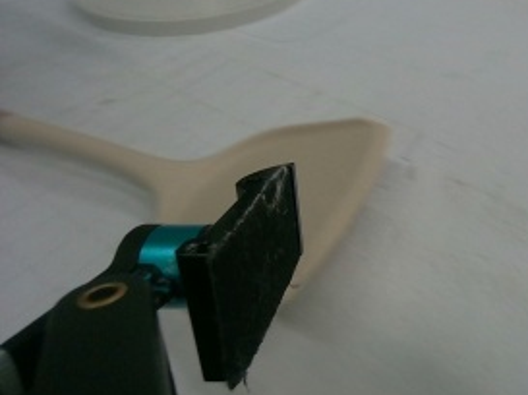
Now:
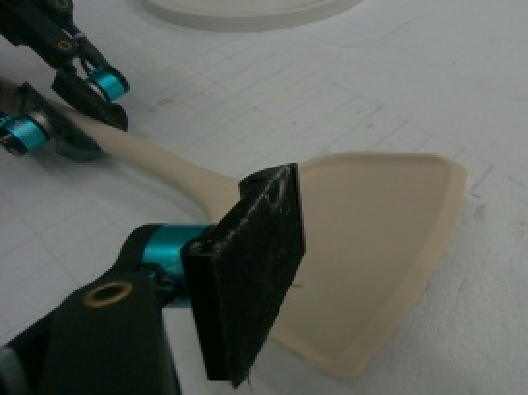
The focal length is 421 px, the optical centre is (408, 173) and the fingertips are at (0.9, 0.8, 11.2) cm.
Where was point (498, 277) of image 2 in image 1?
[426, 225]
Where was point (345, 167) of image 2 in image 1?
[282, 141]
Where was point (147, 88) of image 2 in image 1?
[90, 90]
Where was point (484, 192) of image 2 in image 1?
[414, 155]
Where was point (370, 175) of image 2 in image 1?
[305, 146]
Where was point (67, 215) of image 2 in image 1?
[9, 211]
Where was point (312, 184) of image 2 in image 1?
[252, 159]
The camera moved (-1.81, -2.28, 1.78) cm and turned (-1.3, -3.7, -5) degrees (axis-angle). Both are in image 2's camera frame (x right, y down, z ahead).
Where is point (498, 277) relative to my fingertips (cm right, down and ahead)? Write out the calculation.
Match in image 1: (426, 225)
Lens distortion: small
With the camera's turn undone = (426, 225) rotated by (1.3, 3.7, 5) degrees = (449, 218)
Shift in y = 218 - 277 = -59 px
Pixels from centre = 218 - 173 = 45 px
Depth = (focal length * move down - pixels from centre * move ahead) / shift = (421 * (-2.28) - 45 * 1.78) / (-59) = (-959.88 - 80.1) / (-59) = -1039.98 / (-59) = 17.6 cm
Right of the camera = (x - centre x) * depth / focal length = (498 - 408) * 17.6 / 421 = 3.8 cm
Down from the camera = (y - centre y) * depth / focal length = (277 - 173) * 17.6 / 421 = 4.3 cm
Offset = (right, down, depth) - fingertips = (3.8, 4.3, 17.6) - (0.9, 0.8, 11.2) = (2.9, 3.5, 6.4) cm
Between the fingers? no
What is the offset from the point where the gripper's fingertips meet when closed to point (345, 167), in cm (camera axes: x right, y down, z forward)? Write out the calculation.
Match in image 1: (282, 141)
Lens distortion: small
With the camera's turn undone = (282, 141) rotated by (1.3, 3.7, 5) degrees = (314, 122)
Shift in y = 122 - 167 = -45 px
Pixels from centre = 122 - 173 = -51 px
Depth = (focal length * move down - pixels from centre * move ahead) / shift = (421 * (-2.28) - (-51) * 1.78) / (-45) = (-959.88 - (-90.78)) / (-45) = -869.1 / (-45) = 19.3 cm
Right of the camera = (x - centre x) * depth / focal length = (345 - 408) * 19.3 / 421 = -2.9 cm
Down from the camera = (y - centre y) * depth / focal length = (167 - 173) * 19.3 / 421 = -0.3 cm
Offset = (right, down, depth) - fingertips = (-2.9, -0.3, 19.3) - (0.9, 0.8, 11.2) = (-3.8, -1.1, 8.1) cm
Between the fingers? no
